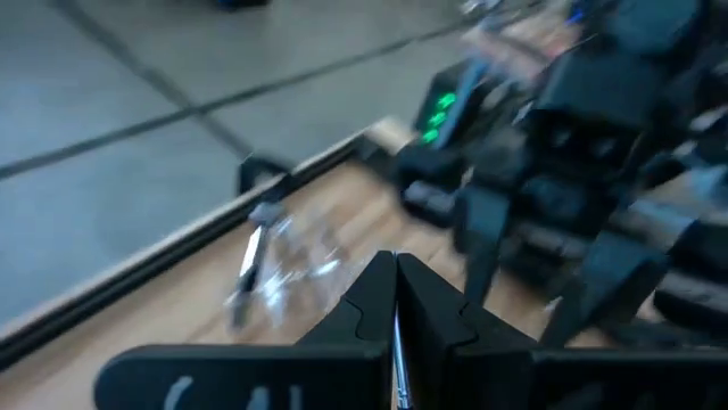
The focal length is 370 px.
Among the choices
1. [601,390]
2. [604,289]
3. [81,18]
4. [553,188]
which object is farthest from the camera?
[81,18]

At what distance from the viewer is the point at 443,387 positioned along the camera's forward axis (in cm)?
6.4

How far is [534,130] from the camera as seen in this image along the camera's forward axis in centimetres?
19.0

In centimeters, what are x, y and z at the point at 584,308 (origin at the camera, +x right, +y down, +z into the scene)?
(9.0, 4.1, 15.0)

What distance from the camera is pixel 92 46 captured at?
2.08 meters

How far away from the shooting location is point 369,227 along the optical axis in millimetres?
564

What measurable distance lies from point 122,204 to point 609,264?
1667 millimetres

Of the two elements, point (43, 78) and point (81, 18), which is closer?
point (43, 78)

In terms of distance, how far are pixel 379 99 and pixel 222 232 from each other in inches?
83.14

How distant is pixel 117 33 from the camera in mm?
2222

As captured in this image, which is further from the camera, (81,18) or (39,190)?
(81,18)

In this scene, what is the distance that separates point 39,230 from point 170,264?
4.149ft

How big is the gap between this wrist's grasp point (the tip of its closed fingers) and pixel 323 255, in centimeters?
40.4

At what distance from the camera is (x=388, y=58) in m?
2.90

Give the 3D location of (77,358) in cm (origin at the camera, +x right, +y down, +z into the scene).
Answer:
(-28.1, 14.5, 35.4)

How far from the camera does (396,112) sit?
2.39 metres

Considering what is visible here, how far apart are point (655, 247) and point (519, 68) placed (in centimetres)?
138.8

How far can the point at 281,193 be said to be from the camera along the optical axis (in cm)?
55.0

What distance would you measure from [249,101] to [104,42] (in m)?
0.94

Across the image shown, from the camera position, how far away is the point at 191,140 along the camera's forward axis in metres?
1.76

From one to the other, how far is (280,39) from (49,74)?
1.41 metres

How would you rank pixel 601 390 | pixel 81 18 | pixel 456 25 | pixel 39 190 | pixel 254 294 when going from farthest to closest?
pixel 456 25 > pixel 81 18 > pixel 39 190 > pixel 254 294 > pixel 601 390

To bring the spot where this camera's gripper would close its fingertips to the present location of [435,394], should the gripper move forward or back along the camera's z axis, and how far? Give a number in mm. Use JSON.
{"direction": "back", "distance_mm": 41}

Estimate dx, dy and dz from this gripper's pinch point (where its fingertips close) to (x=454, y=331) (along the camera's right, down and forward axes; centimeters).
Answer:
(0.5, 0.2, -4.7)

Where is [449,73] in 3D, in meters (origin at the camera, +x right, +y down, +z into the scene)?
(0.428, -0.696, 1.890)

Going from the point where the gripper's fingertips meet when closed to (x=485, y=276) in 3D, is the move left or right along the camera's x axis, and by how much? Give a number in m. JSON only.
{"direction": "right", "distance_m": 0.044}

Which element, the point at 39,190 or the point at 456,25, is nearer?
the point at 39,190
